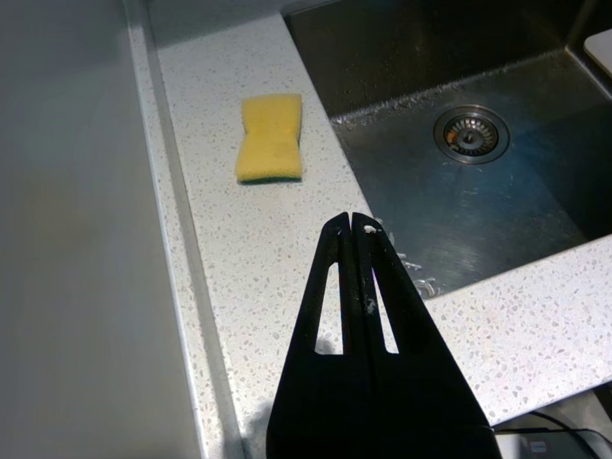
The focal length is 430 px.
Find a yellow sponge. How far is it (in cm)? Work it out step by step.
Location: (272, 111)
Opposite edges: (245, 138), (298, 138)
Apparent size = 298 - 245 = 53 px
True size: about 5.2 cm
Depth = focal length * true size / apparent size = 430 * 5.2 / 53 = 42.2 cm
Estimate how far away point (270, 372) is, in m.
0.326
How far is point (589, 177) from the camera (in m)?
0.589
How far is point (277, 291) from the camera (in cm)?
35.2
